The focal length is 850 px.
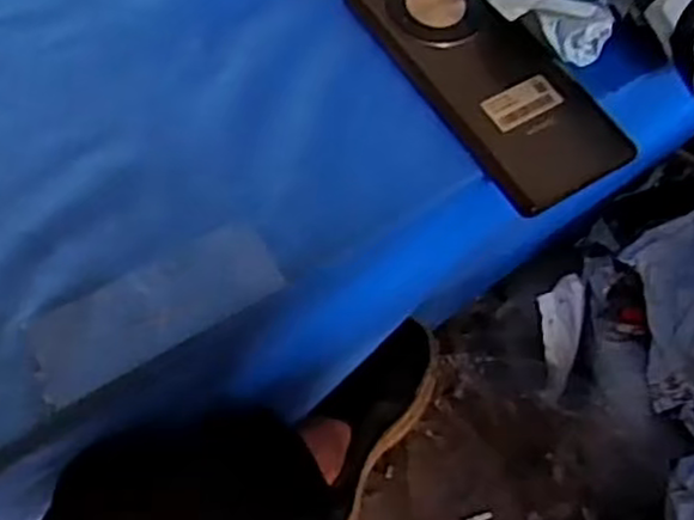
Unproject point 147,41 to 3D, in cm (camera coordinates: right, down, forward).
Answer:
(-10.7, -11.7, 44.7)

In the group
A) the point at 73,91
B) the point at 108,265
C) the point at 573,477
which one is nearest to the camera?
the point at 108,265

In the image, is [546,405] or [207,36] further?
[546,405]

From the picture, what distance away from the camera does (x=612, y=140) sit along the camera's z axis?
0.44 m

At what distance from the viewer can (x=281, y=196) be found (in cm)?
41.2

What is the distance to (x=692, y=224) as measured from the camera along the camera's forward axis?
894mm

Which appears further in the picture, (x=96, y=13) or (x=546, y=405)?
(x=546, y=405)

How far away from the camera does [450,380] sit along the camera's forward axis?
1008 mm

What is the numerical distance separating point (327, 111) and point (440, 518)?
0.66 metres

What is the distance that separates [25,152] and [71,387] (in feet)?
0.41

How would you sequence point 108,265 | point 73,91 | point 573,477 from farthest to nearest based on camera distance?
point 573,477
point 73,91
point 108,265

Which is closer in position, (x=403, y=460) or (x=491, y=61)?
(x=491, y=61)

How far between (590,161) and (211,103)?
19.4cm

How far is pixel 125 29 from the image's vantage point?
1.474 feet

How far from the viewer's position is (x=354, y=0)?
463 millimetres

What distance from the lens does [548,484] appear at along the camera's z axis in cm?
98.1

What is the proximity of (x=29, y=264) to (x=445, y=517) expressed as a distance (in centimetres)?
70.2

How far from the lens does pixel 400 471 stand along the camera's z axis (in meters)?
0.99

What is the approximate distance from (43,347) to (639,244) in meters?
0.73

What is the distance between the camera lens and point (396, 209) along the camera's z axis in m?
0.42

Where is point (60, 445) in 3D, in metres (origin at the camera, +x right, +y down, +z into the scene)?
(-0.129, 0.083, 0.381)

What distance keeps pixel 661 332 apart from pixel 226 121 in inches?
25.62

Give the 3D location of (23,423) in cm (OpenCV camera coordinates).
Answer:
(-13.5, 6.8, 35.1)
